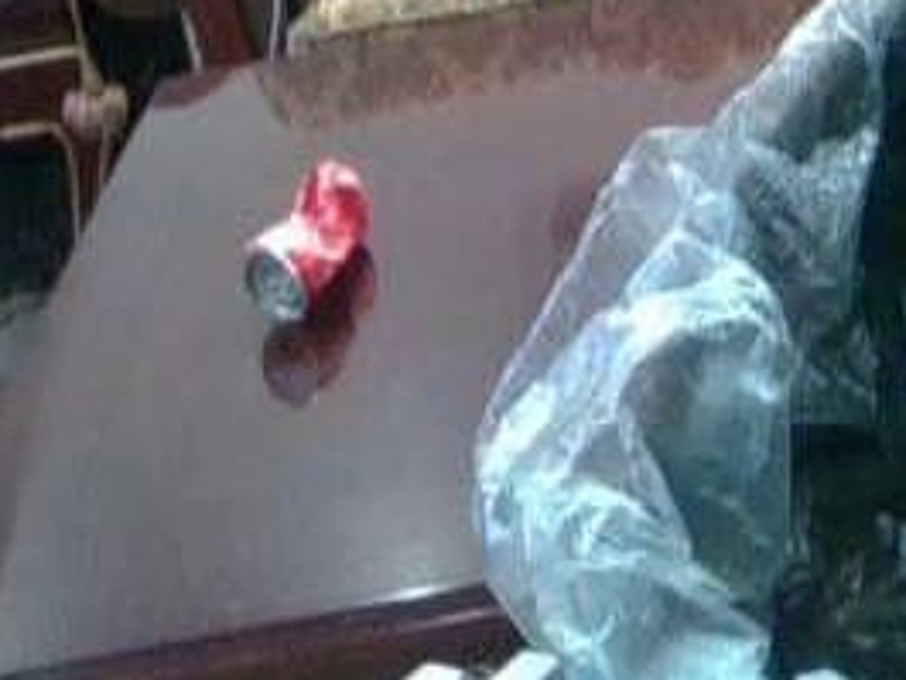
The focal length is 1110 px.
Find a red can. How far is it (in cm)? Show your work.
Location: (305, 251)
Opposite edges: (259, 303), (357, 181)
Apparent size = √((357 − 259)² + (303 − 181)²) = 156 px
Real size ≈ 11.8 cm
Distance = focal length × real size / apparent size = 1110 × 11.8 / 156 = 84.0 cm
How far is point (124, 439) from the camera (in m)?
0.762
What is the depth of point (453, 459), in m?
0.700
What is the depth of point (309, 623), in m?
0.612
